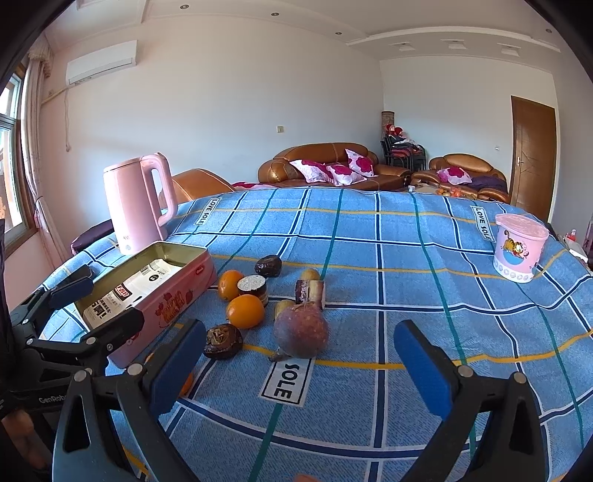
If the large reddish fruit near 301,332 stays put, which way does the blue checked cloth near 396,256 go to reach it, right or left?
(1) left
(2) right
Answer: 1
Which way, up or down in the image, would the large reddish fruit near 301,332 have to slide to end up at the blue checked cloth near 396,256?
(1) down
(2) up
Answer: 2
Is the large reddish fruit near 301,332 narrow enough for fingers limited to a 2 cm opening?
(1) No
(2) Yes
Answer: 1
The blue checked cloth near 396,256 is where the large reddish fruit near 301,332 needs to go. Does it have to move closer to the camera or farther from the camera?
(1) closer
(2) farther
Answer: 2
